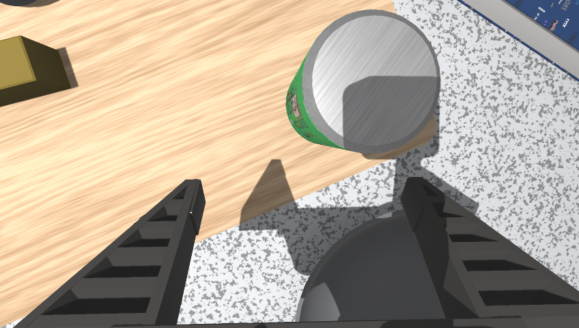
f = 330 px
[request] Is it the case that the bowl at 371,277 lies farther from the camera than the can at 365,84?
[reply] Yes
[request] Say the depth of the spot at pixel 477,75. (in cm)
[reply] 27.8
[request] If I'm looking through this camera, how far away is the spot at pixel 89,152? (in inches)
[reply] 10.2
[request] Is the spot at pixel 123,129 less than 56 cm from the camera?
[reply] Yes
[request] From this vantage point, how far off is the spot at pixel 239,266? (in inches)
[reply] 10.9
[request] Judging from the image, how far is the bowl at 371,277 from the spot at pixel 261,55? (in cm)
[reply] 20.8
